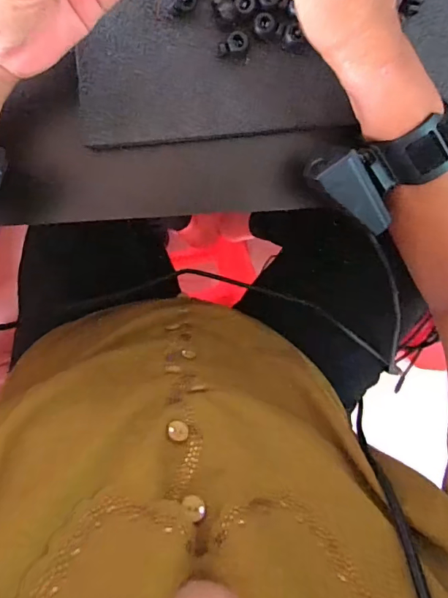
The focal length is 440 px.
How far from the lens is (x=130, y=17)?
0.268 m

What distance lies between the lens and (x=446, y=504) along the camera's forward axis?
257 mm

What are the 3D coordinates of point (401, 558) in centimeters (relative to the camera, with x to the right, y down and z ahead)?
(8.3, 11.2, 24.2)

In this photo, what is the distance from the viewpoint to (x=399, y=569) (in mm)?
239

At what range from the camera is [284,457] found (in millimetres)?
287

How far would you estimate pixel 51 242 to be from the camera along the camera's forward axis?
20.66 inches

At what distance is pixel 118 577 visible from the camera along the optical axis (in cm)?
22.4

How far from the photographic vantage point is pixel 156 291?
1.886 feet

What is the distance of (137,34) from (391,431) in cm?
65.3

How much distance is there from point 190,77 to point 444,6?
0.200 m

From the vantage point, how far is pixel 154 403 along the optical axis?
0.303 m

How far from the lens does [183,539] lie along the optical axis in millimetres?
240

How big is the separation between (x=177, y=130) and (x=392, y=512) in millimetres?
253

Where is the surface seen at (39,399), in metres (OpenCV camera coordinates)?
(-0.114, 0.053, 0.295)

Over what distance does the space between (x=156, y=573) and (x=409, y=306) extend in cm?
33.5

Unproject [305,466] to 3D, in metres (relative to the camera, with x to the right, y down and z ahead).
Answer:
(0.046, 0.086, 0.284)

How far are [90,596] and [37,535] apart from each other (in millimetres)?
35
